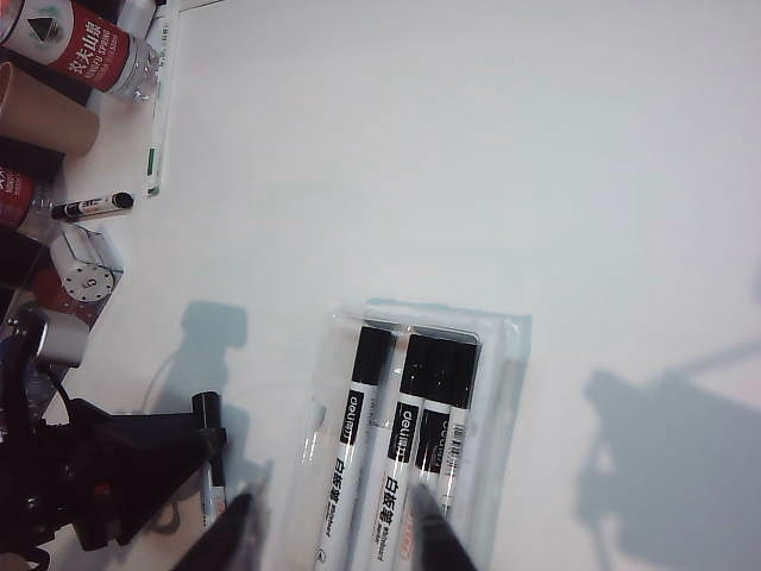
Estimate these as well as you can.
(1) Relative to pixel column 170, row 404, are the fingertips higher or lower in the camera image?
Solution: lower
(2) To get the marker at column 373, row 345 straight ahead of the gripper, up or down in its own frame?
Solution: down
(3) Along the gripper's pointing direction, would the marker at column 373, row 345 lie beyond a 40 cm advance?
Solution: nope
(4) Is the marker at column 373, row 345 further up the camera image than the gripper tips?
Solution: yep
